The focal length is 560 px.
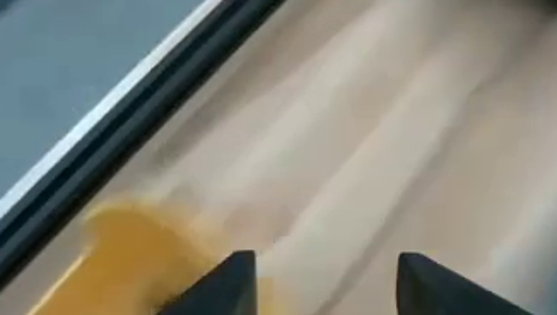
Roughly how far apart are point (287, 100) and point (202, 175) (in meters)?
0.066

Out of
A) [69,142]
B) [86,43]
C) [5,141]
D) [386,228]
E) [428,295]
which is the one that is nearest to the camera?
[428,295]

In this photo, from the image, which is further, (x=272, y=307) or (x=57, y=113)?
(x=57, y=113)

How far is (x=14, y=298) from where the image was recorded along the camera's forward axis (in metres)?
0.282

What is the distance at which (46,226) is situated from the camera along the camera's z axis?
0.291 m

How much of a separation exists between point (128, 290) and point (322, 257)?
0.098 meters

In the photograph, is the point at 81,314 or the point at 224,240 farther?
the point at 224,240

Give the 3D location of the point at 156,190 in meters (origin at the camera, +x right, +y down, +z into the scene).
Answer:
(-0.067, 0.018, 0.303)

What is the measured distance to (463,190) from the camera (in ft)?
0.951

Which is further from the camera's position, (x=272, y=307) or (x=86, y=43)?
(x=86, y=43)

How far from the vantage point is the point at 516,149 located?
0.298 metres

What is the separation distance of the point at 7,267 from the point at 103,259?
0.215 ft

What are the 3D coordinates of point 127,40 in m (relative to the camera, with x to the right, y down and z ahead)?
(-0.386, -0.296, 1.419)

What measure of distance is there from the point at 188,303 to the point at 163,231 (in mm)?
167

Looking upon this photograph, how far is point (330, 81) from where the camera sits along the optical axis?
1.063 ft

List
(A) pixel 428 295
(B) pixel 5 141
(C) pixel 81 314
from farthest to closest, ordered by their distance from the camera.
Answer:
1. (B) pixel 5 141
2. (C) pixel 81 314
3. (A) pixel 428 295

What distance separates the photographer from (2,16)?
1.487 meters

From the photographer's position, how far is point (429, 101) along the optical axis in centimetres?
31.4

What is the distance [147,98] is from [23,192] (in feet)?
0.274

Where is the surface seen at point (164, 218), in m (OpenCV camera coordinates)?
(-0.048, 0.026, 0.234)

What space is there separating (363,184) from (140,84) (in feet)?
0.442

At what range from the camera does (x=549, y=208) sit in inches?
11.12

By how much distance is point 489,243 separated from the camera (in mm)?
277
